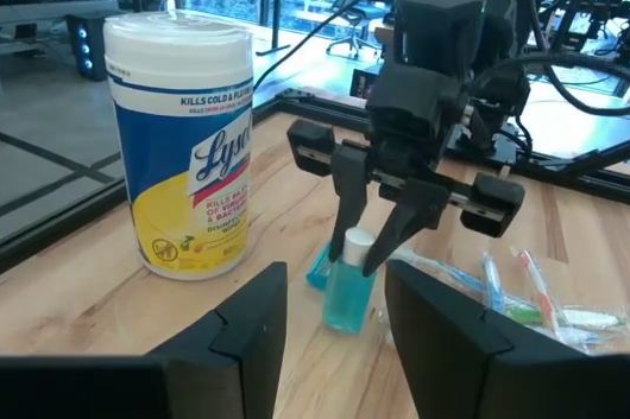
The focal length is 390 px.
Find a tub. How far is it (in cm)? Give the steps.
Pixel: (181, 144)
Endpoints: (121, 148), (250, 142)
Size in the image = sqrt((250 - 121)^2 + (148 - 142)^2) = 129 px
Actual size: about 9.9 cm
Distance from the camera = focal length * actual size / size in the image = 390 * 9.9 / 129 = 29.9 cm
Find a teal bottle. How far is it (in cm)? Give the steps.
Pixel: (347, 296)
Endpoints: (329, 274), (372, 284)
Size in the image = sqrt((372 - 329)^2 + (284 - 274)^2) = 44 px
Actual size: about 3.4 cm
Distance from the camera = focal length * actual size / size in the image = 390 * 3.4 / 44 = 30.1 cm
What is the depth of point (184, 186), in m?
0.298
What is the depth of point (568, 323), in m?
0.357
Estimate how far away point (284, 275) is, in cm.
9.5
